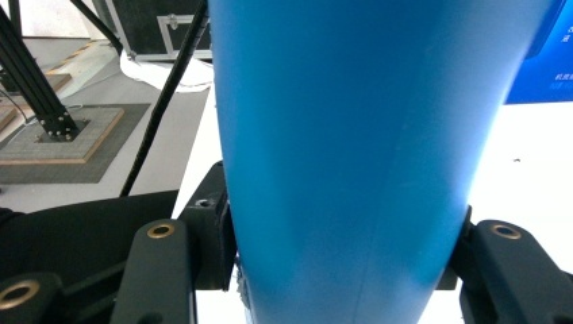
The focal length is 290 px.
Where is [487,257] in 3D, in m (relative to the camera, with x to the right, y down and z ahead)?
(0.043, 0.021, 0.063)

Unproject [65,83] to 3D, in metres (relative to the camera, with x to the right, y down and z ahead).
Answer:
(-1.391, -0.496, 1.837)

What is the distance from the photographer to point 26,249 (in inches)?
11.92

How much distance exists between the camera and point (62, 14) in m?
2.415

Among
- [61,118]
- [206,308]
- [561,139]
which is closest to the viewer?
[206,308]

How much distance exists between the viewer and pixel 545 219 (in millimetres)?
183

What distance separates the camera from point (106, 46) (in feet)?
7.707

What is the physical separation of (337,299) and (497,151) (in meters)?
0.234

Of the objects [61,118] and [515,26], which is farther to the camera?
[61,118]

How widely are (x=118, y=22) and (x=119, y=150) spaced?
2.794ft

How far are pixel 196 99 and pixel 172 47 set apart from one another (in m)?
0.360

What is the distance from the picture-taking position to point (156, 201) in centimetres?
34.6

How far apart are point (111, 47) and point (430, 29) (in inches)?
111.65

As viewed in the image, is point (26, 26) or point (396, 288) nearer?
point (396, 288)

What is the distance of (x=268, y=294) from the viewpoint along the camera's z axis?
70 millimetres

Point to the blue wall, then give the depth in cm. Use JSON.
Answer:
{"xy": [357, 155], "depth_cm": 4.5}

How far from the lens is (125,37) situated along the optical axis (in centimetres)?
173.4

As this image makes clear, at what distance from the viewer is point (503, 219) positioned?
18.4 cm
